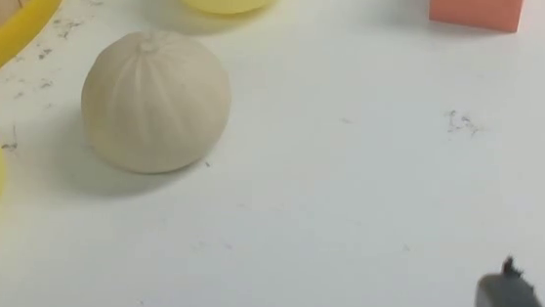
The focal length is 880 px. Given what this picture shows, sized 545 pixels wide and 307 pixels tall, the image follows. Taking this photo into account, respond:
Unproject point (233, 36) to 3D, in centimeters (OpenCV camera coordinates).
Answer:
(-1.6, -4.7, 35.6)

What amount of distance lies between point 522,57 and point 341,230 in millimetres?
107

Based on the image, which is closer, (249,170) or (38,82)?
(249,170)

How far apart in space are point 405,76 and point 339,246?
8.4 cm

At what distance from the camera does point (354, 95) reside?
328 millimetres

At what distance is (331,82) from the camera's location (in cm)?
33.3

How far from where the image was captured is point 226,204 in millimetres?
295

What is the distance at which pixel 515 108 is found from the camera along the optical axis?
0.318 metres

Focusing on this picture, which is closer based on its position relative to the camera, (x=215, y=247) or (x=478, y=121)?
(x=215, y=247)

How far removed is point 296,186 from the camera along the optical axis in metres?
0.299

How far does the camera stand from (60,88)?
342 millimetres

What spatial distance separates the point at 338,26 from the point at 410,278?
125 millimetres

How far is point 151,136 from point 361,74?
3.57 inches

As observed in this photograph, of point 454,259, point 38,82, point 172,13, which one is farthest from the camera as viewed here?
point 172,13

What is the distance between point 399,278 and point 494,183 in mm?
50

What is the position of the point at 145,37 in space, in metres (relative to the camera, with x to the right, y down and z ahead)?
(-0.043, -0.039, 0.296)

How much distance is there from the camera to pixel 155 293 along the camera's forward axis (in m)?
0.272

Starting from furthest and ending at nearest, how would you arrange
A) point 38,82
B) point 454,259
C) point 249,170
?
point 38,82, point 249,170, point 454,259

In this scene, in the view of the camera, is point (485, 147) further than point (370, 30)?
No

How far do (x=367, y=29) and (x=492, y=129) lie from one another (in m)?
0.070

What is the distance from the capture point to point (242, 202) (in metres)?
0.296

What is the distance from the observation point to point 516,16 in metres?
0.340

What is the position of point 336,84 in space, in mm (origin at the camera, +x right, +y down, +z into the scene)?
(24, -26, 332)
